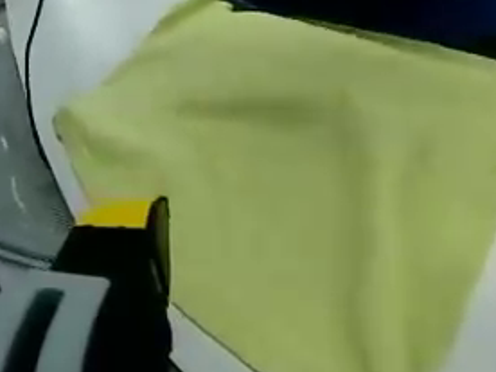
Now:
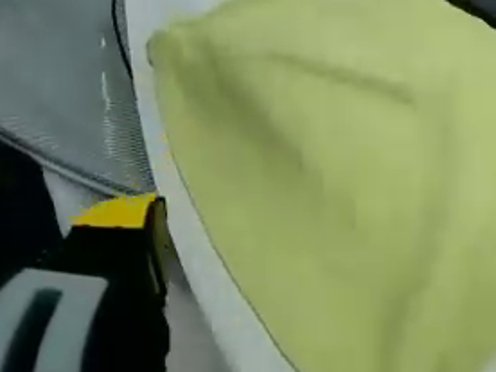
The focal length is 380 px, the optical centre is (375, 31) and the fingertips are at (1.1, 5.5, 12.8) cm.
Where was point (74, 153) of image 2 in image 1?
[10, 236]
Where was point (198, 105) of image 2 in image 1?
[114, 169]
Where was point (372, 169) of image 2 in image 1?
[293, 187]
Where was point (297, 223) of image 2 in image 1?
[237, 253]
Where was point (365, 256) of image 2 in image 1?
[307, 263]
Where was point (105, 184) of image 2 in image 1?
[42, 259]
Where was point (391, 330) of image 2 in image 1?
[353, 326]
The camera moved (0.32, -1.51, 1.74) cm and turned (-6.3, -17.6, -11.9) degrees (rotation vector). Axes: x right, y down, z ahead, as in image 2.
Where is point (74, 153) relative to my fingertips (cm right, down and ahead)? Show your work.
Same point in image 1: (10, 236)
Lens distortion: too large to triangulate
Depth by eye ≈ 18.3 cm
Right of the camera ≈ -19.9 cm
Down from the camera ≈ 8.1 cm
Offset = (right, down, depth) − fingertips = (-19.9, 8.1, 18.3) − (1.1, 5.5, 12.8) = (-21.0, 2.6, 5.5) cm
Between the fingers? no
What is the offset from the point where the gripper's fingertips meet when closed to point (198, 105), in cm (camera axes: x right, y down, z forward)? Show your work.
Same point in image 1: (114, 169)
Lens distortion: too large to triangulate
Depth by eye ≈ 26.0 cm
Right of the camera ≈ -13.3 cm
Down from the camera ≈ 5.5 cm
Offset = (right, down, depth) − fingertips = (-13.3, 5.5, 26.0) − (1.1, 5.5, 12.8) = (-14.4, 0.0, 13.2) cm
Between the fingers? no
